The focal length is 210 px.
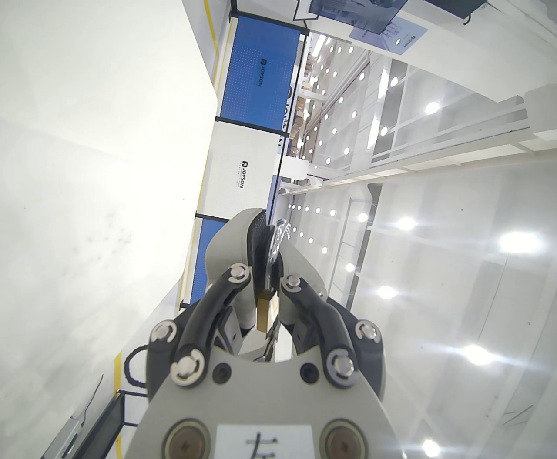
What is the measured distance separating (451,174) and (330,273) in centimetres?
612.3

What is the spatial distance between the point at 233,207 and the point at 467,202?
6.185 meters

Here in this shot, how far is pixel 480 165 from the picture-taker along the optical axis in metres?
5.019

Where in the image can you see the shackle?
[280, 227]

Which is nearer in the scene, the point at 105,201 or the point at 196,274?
the point at 105,201

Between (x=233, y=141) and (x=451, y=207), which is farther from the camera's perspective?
(x=451, y=207)

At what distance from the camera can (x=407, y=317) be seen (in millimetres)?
6541

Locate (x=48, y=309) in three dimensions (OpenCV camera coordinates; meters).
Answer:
(-0.216, 0.077, 0.185)

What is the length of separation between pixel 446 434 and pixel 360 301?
181.27 inches

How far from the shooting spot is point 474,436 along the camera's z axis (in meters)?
4.315

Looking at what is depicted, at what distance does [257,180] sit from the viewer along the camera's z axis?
125.74 inches

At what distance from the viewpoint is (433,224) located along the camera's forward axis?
20.245ft

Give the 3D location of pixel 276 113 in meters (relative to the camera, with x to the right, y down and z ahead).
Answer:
(0.088, -1.740, 3.056)

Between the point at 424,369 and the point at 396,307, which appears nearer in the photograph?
the point at 424,369

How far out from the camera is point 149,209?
1.191ft

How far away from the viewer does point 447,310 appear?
17.868ft

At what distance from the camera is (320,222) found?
430.80 inches

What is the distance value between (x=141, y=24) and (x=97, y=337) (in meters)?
0.410
